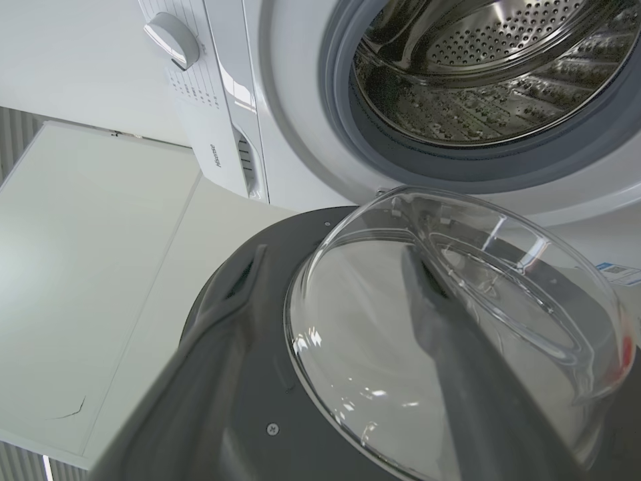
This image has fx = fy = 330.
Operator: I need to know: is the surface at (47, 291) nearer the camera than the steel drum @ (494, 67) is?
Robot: No
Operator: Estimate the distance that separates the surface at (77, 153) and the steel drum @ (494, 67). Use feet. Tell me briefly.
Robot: About 6.2 feet.
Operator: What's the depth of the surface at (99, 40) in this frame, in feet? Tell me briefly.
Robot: Maybe 3.9 feet.
